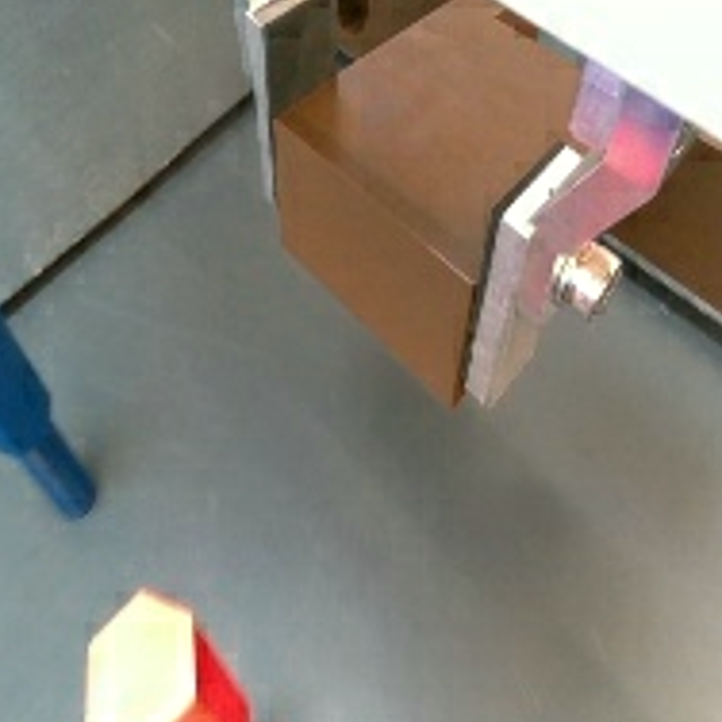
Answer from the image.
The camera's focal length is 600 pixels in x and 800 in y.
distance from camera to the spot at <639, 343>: 26.0 centimetres
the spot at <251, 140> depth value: 32.7 centimetres
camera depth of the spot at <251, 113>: 33.7 centimetres
